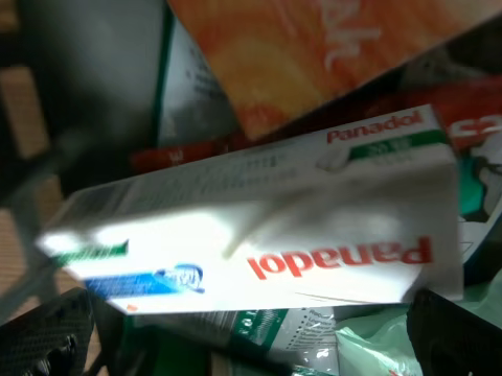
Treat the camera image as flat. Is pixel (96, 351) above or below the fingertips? Below
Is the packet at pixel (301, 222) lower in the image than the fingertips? No
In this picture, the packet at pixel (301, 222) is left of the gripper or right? Right
